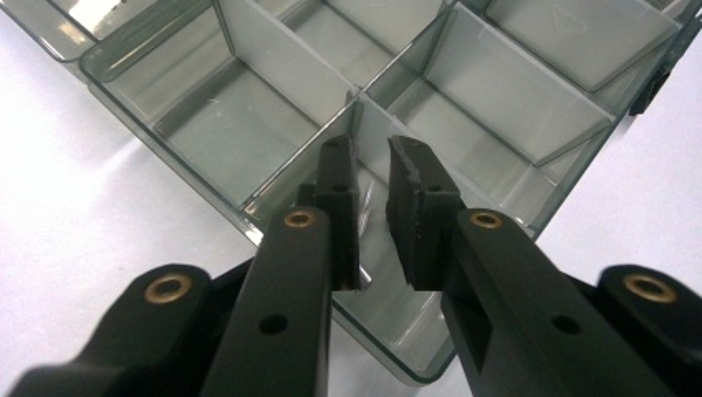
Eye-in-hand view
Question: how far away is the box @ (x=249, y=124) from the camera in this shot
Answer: 14.3 centimeters.

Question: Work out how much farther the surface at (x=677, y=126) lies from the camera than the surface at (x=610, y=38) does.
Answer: 2.5 centimeters.

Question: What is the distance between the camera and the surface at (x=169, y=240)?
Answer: 12.9 centimeters.

